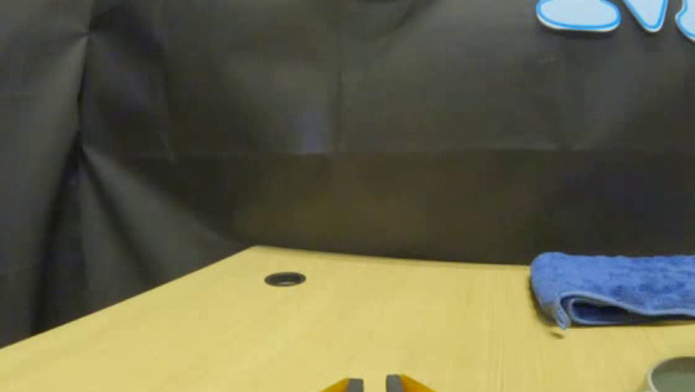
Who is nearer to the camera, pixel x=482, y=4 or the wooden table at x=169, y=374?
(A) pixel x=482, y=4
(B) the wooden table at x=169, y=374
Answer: (B) the wooden table at x=169, y=374
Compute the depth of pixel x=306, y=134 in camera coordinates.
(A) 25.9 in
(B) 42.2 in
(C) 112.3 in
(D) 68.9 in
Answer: (A) 25.9 in
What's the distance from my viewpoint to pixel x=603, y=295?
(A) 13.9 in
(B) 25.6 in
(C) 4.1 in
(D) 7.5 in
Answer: (A) 13.9 in
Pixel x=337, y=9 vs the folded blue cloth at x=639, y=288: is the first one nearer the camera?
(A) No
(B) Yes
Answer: (A) No
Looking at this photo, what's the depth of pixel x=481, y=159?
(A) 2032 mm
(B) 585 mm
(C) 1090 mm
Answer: (B) 585 mm
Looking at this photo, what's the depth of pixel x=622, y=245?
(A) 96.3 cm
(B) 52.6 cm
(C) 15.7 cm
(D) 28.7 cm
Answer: (B) 52.6 cm
